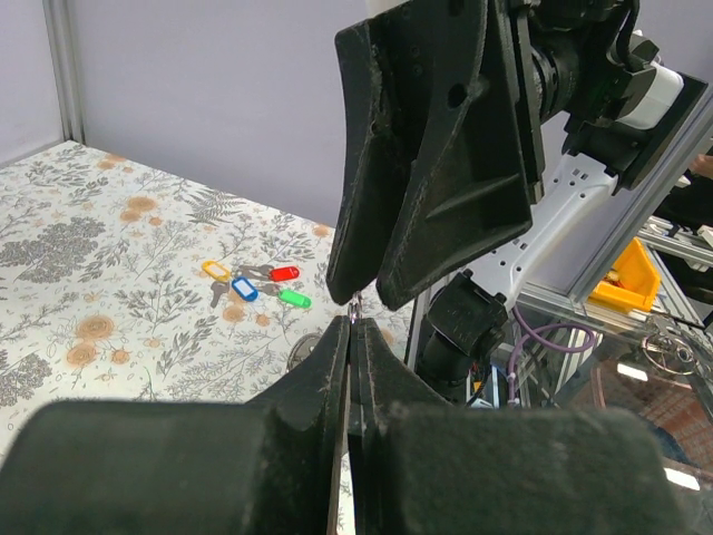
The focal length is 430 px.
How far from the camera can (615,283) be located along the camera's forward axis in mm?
905

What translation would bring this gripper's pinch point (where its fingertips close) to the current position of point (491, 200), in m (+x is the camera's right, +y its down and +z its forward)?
(0.059, -0.049, 0.031)

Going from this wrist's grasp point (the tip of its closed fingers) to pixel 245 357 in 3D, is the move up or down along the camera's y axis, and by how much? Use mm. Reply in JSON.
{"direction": "down", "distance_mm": 84}

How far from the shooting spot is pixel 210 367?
503 mm

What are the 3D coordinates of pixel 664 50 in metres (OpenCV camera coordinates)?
(0.424, -0.309, 0.595)

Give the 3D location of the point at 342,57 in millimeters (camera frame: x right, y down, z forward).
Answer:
(-7, -97, 194)

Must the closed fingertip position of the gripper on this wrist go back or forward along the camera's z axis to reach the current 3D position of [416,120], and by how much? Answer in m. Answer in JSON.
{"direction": "forward", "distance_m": 0.047}

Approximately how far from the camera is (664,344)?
764 mm

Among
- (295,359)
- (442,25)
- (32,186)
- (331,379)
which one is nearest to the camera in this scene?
(331,379)

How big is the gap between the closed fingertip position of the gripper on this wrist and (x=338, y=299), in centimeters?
2.7

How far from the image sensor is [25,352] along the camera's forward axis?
45.8 cm

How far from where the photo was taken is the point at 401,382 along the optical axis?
8.8 cm

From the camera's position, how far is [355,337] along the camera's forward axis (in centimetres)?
12.2

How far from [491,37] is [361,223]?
84 mm

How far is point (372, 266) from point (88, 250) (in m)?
0.56

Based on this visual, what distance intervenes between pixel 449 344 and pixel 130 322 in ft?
1.27

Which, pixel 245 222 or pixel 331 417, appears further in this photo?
pixel 245 222

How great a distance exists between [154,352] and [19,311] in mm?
164

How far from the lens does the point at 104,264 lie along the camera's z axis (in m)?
0.59

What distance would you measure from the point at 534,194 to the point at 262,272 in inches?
20.51

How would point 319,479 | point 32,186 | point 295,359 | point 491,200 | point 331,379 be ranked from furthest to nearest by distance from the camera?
point 32,186 → point 295,359 → point 491,200 → point 331,379 → point 319,479

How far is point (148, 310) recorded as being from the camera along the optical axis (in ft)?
1.79

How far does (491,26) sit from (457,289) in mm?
367

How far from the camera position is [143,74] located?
2.525 ft

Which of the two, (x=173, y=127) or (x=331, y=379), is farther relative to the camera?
(x=173, y=127)

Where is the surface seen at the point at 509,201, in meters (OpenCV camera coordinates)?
(0.063, -0.030, 0.180)

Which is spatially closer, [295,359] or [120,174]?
[295,359]
